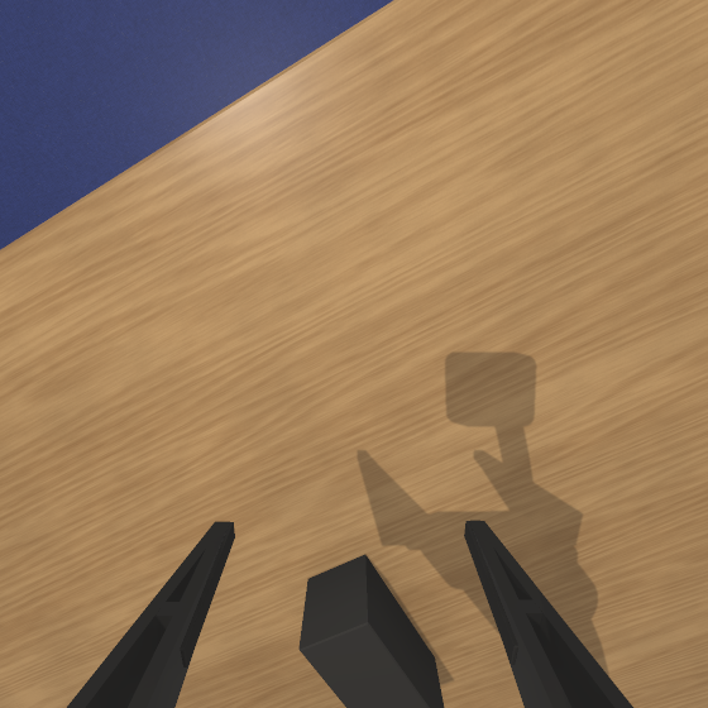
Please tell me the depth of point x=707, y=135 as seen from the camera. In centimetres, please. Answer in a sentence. In camera coordinates, point x=707, y=135 has a depth of 18.6 centimetres.
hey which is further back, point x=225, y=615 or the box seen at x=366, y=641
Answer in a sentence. Of point x=225, y=615 and the box seen at x=366, y=641, the one sitting further away is point x=225, y=615.
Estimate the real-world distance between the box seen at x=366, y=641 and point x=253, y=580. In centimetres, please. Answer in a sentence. The 3D distance between the box seen at x=366, y=641 and point x=253, y=580 comes to 9.1 centimetres.
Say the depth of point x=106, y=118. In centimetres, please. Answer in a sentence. The camera sees point x=106, y=118 at a depth of 101.6 centimetres.
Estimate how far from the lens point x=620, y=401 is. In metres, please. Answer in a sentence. Point x=620, y=401 sits 0.229 metres from the camera.
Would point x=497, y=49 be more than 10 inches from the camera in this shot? no
